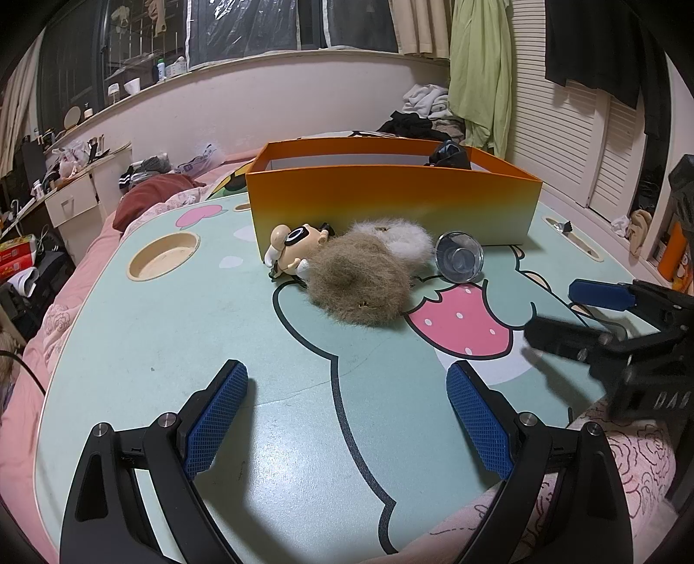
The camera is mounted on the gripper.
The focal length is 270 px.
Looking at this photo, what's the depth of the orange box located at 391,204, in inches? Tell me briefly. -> Somewhere near 6.5 in.
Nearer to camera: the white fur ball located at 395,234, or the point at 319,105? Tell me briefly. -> the white fur ball located at 395,234
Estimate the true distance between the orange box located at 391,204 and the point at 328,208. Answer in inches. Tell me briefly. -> Straight line: 1.6 in.
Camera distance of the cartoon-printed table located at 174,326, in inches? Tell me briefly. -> The depth is 5.5 in.
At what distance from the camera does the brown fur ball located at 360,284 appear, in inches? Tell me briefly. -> Estimated at 5.1 in.
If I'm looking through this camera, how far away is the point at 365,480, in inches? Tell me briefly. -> Roughly 3.2 in.
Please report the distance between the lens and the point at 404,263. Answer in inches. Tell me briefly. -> I'd estimate 5.8 in.
